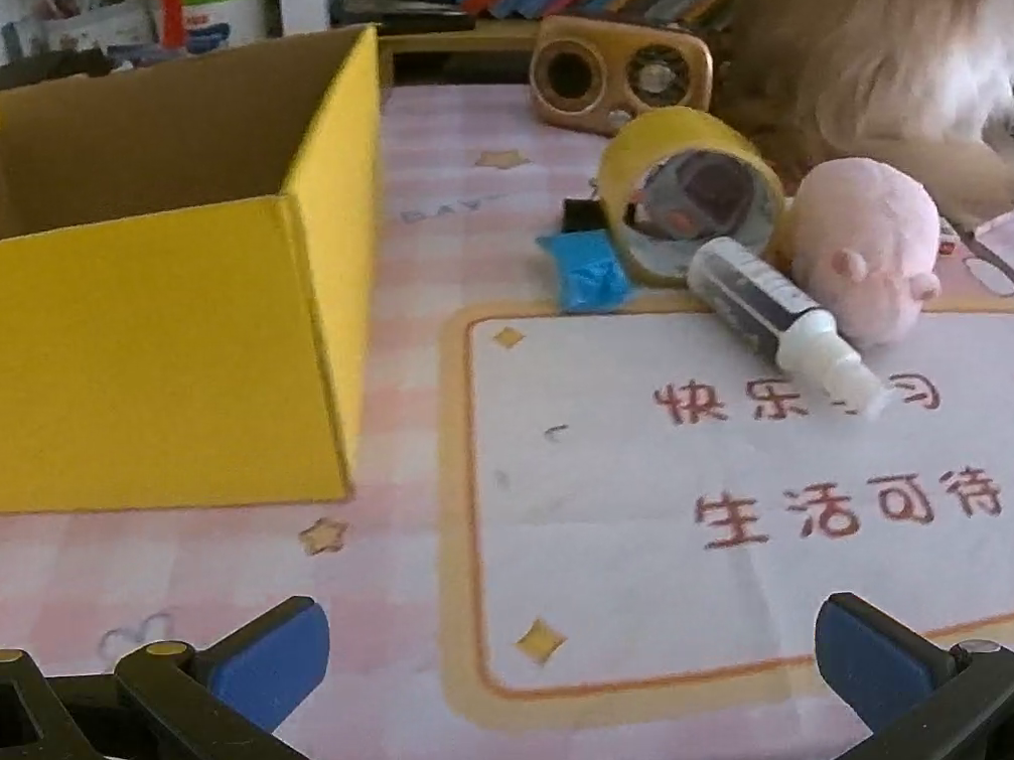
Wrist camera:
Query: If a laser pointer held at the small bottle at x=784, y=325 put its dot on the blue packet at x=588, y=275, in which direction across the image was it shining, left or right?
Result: Left
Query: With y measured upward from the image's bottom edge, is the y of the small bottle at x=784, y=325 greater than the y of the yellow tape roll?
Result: No
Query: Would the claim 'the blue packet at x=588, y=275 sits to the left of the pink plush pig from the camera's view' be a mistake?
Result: No
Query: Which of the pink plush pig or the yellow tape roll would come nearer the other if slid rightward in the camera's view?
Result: The yellow tape roll
